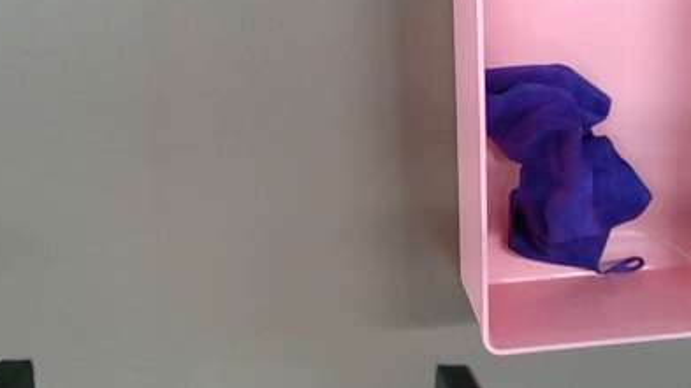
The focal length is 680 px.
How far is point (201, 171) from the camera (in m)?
0.589
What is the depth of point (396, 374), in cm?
64.0
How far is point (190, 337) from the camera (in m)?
0.625
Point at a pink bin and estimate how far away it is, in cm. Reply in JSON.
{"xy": [683, 11], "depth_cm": 56.9}
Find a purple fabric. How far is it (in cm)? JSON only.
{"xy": [577, 190], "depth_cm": 52.8}
